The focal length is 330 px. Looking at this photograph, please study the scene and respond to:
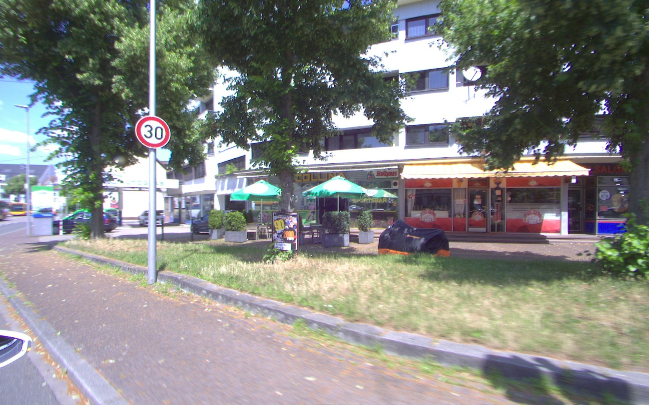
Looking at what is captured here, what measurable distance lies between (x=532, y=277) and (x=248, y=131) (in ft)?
23.3

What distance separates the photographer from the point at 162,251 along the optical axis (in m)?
9.99

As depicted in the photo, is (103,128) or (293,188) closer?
(293,188)

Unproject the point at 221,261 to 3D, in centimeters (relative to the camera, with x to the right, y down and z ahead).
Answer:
(-245, 121, 786)

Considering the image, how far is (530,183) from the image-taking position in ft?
50.3

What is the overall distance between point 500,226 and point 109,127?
1822cm

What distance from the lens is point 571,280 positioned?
219 inches

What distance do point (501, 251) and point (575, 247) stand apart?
12.2ft

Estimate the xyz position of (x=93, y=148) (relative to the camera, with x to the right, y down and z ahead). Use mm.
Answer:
(-8926, -2245, 12790)

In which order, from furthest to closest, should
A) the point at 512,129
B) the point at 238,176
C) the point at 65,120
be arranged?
the point at 238,176, the point at 65,120, the point at 512,129

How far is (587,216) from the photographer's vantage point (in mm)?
18252

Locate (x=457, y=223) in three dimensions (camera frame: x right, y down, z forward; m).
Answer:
(6.48, 0.72, 16.19)

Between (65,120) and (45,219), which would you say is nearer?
(65,120)

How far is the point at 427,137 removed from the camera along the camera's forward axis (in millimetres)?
16692

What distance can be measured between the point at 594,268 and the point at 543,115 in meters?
3.44

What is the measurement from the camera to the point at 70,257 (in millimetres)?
10149

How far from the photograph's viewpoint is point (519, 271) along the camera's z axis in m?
6.85

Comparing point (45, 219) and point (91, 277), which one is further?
point (45, 219)

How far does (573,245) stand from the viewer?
45.3ft

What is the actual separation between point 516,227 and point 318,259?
1164 centimetres

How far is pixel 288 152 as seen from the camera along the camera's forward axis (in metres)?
7.56

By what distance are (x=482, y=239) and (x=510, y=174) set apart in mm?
10395

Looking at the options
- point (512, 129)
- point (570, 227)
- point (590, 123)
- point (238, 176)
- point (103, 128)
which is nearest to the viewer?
point (512, 129)
